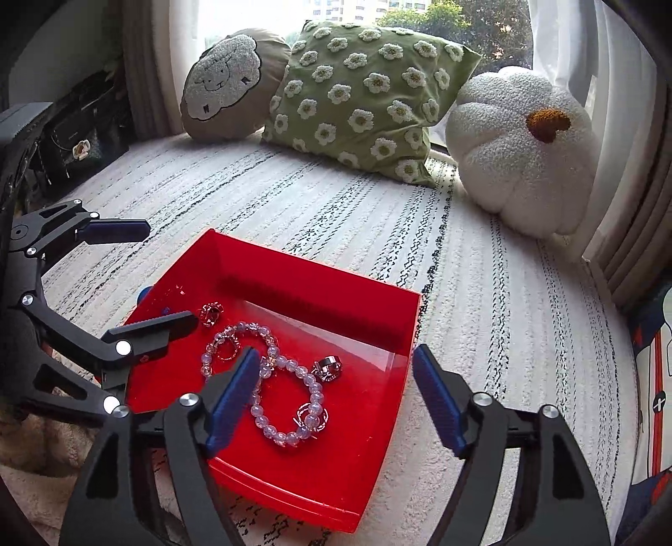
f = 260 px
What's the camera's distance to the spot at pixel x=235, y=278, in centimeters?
26.1 centimeters.
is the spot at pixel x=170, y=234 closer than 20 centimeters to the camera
Nope.
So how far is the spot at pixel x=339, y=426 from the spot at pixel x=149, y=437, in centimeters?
14.8 centimeters.
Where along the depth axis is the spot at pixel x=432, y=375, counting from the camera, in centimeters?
9.2 centimeters.
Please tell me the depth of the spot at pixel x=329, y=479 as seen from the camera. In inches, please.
5.7 inches.
